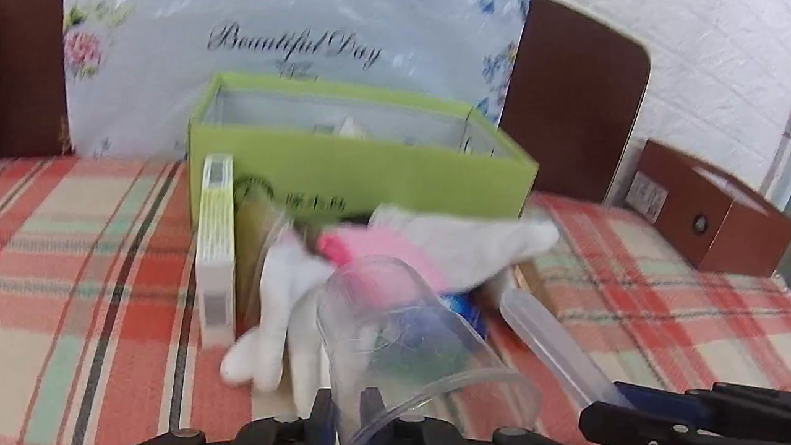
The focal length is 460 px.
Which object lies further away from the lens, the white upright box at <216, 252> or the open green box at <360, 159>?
open green box

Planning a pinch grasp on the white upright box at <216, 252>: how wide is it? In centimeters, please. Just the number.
2.1

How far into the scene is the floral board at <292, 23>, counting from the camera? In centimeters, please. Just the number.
39.9

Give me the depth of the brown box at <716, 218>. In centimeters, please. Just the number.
43.5

